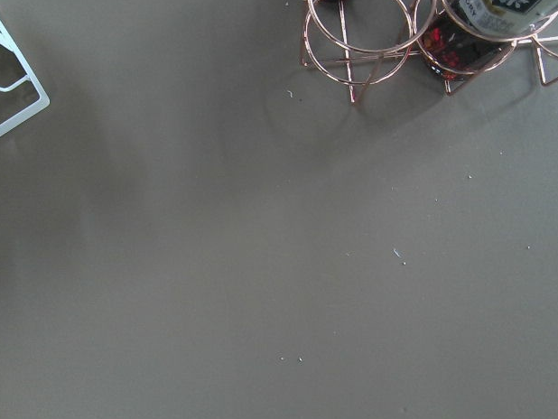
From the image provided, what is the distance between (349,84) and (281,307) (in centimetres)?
21.2

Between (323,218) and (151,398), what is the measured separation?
225 millimetres

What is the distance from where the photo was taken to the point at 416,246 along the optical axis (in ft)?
1.244

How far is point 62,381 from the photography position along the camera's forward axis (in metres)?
0.380

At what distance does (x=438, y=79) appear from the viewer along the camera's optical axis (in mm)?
389

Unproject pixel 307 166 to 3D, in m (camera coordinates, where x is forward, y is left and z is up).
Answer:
(0.387, -0.026, 0.040)

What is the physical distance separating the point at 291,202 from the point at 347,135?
81 mm

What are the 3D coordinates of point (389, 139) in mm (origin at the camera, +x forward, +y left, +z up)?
(387, -102, 65)

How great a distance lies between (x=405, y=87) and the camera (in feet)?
1.277

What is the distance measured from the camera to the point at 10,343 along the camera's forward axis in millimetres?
383

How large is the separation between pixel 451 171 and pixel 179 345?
0.294 m

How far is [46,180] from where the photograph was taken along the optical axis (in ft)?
1.283

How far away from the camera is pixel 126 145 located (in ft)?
1.284

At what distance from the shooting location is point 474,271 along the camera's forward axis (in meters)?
0.377

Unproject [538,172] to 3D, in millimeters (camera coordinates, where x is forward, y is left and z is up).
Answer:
(382, -238, 34)

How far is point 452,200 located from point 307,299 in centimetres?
16.0

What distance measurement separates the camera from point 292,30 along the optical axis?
1.294 ft

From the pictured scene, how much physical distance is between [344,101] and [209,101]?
12.5 cm
